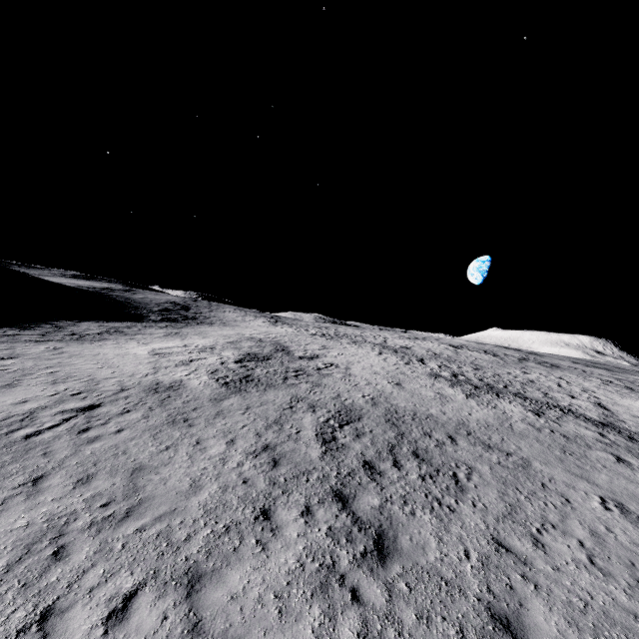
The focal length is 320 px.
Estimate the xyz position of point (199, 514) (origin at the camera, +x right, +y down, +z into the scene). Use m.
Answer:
(-2.87, 4.66, 7.63)

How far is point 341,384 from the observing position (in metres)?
19.9

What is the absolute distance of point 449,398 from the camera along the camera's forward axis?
19.5 m

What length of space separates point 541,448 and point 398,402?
6.54 meters

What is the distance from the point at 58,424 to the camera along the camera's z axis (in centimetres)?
1085

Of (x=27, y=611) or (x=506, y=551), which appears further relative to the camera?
(x=506, y=551)

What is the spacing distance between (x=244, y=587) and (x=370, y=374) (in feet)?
60.2

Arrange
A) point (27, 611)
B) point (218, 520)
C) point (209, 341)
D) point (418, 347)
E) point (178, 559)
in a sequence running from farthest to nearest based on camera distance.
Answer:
point (418, 347) > point (209, 341) > point (218, 520) > point (178, 559) > point (27, 611)

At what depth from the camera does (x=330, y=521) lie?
793 cm

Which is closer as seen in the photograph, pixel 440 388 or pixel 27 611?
pixel 27 611

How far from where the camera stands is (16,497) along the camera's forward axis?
7.45 metres

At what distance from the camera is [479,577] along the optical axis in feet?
22.3

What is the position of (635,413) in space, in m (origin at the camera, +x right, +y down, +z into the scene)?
(20.60, 6.15, 20.83)

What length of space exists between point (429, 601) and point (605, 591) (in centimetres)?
404

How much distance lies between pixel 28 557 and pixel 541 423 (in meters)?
20.3

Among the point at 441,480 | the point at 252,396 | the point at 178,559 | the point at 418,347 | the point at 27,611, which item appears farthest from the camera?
the point at 418,347

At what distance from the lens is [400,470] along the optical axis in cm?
1062

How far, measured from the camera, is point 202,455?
10.1m

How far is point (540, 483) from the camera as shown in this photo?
35.4 ft

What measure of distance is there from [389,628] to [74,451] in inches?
372

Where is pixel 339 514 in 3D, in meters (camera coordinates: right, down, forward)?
(0.53, 5.01, 8.20)

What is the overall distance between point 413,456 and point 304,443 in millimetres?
4035
